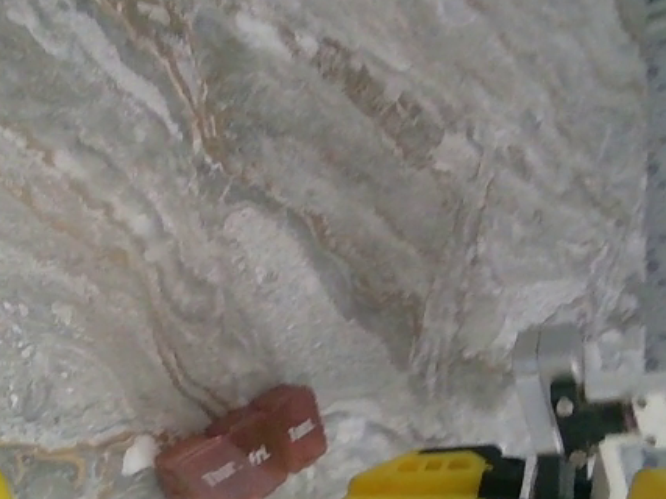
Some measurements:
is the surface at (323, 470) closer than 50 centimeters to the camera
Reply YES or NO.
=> YES
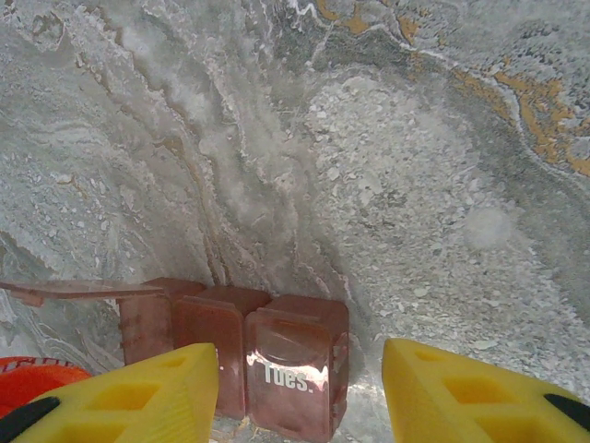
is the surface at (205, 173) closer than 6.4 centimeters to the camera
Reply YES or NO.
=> NO
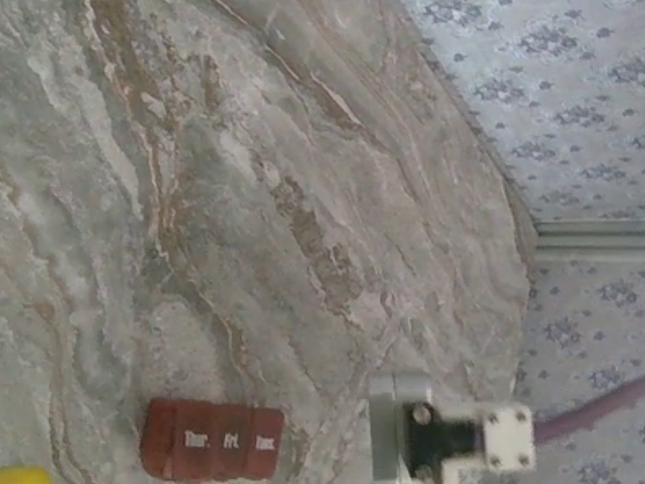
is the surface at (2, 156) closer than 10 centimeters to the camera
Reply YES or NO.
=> NO
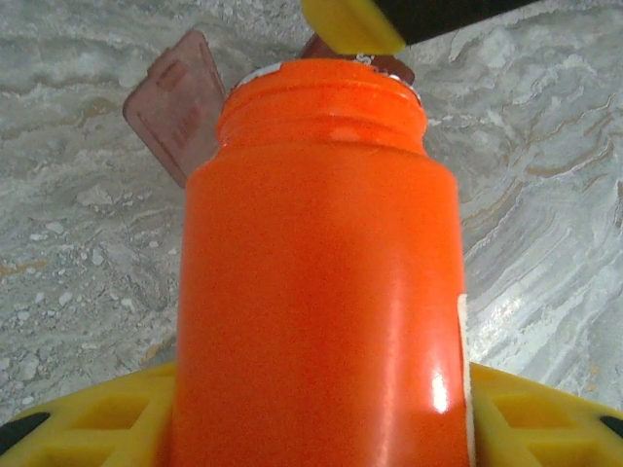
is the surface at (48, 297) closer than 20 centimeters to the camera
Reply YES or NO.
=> YES
